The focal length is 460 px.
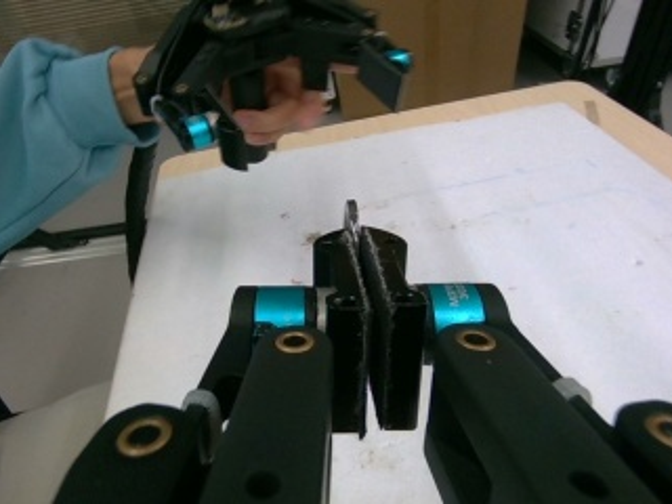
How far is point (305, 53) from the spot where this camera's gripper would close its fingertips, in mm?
196

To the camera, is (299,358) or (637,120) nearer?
(299,358)

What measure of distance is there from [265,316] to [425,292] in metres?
0.031

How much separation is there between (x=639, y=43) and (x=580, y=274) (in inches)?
46.37

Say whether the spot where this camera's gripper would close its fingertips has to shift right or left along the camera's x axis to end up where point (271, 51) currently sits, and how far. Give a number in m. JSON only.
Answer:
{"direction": "left", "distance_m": 0.040}

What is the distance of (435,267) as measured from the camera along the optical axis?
15.21 inches

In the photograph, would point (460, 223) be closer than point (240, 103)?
No

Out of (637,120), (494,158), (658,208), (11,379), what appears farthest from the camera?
(11,379)

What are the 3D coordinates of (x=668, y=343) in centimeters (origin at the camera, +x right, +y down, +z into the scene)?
(21.9, 6.0, 31.2)

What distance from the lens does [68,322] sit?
126.7 cm

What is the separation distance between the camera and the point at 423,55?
6.157 feet

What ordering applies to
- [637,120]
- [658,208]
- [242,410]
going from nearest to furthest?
[242,410] → [658,208] → [637,120]

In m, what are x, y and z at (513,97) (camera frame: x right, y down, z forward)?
(0.241, -0.211, 0.635)

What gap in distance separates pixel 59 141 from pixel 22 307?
1.304 m

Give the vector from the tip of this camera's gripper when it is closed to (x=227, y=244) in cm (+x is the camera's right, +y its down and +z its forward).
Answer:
(-10.7, -1.4, 32.6)

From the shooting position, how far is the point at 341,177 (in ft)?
1.657

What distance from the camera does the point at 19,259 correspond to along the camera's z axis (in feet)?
4.959

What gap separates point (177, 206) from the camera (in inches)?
19.57

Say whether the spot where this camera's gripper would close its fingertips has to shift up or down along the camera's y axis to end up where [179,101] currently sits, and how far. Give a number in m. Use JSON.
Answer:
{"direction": "up", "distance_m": 0.079}

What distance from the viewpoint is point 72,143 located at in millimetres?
313

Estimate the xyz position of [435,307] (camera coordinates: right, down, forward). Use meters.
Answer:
(0.018, 0.010, 0.086)

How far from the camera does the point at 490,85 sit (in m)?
2.011

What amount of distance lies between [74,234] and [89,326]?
1.451 ft

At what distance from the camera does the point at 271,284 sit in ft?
1.284

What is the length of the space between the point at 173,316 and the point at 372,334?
1.061 ft

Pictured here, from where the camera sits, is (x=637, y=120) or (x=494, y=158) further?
(x=637, y=120)

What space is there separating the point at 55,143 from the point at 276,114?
0.158 meters
